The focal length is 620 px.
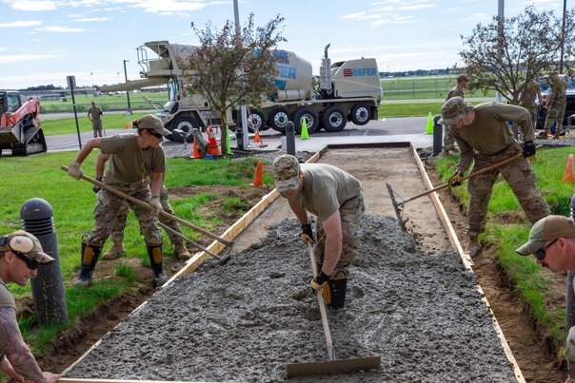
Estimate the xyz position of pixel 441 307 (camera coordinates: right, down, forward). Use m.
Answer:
(1.31, 0.99, 5.23)

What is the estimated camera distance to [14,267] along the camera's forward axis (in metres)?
3.54

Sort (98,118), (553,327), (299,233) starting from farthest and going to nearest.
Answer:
(98,118) → (299,233) → (553,327)

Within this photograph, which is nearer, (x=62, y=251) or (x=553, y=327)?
(x=553, y=327)

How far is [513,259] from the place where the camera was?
6.25 meters

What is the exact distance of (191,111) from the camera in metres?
20.6

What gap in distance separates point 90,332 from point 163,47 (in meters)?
16.9

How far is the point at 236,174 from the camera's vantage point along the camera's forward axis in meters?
12.9

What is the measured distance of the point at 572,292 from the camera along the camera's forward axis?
429 centimetres

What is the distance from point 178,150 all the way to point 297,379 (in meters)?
15.5

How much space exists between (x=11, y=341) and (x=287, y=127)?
10.6m

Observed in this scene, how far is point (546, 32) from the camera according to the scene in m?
14.0

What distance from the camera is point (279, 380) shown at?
4068 millimetres

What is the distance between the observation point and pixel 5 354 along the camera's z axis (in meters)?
3.60

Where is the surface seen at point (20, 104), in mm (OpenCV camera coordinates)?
(-9151, -2980, 21382)

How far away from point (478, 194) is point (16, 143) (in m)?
16.5

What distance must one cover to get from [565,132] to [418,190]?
876cm

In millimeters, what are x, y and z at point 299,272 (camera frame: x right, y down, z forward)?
(119, 817, 6196)

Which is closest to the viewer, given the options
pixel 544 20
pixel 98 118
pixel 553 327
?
pixel 553 327

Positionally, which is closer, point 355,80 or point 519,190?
point 519,190

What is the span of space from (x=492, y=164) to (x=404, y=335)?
295cm

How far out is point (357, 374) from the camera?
4.12m

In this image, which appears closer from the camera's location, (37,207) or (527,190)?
(37,207)
